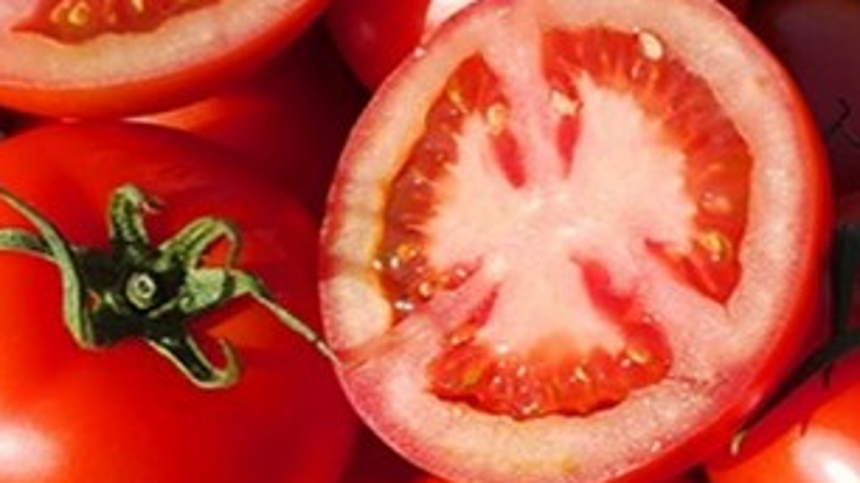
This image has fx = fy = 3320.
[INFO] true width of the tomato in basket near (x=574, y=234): 6.8 cm
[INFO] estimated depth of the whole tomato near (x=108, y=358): 45.6 cm
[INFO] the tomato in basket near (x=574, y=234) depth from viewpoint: 45.8 cm
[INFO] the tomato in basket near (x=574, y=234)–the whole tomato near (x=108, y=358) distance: 6.6 cm
